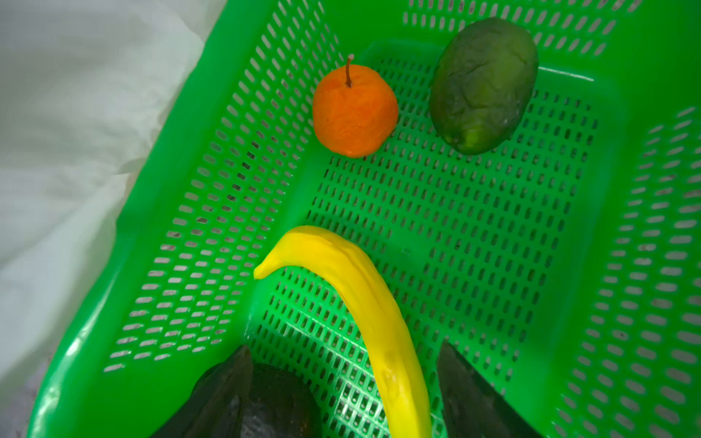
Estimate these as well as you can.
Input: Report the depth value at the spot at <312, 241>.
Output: Somewhere near 164 mm.
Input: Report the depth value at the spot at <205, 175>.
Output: Somewhere near 138 mm.
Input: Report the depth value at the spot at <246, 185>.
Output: Somewhere near 164 mm.
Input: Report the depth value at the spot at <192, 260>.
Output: Somewhere near 147 mm.
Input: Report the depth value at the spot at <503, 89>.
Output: Somewhere near 129 mm.
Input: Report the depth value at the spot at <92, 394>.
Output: Somewhere near 122 mm.
